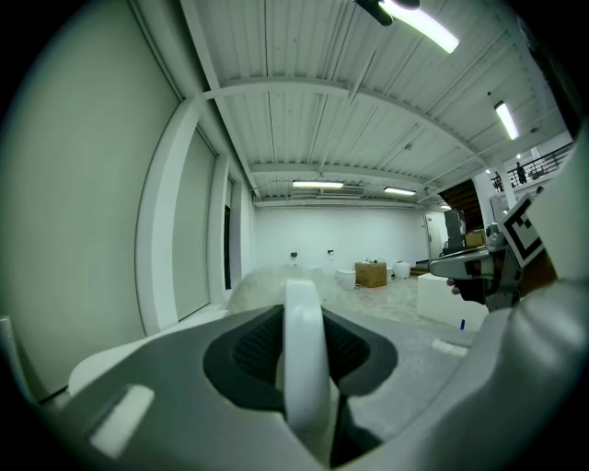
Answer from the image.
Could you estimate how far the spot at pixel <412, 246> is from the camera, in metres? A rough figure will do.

About 4.27 metres.

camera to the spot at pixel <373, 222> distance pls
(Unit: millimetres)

About 4251 millimetres.

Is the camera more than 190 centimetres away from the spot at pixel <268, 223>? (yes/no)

Yes.

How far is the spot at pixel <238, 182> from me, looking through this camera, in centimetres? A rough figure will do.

About 269 centimetres.

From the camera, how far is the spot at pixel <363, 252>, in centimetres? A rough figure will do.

About 409 centimetres.

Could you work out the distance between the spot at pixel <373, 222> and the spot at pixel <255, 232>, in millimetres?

About 3722 millimetres.

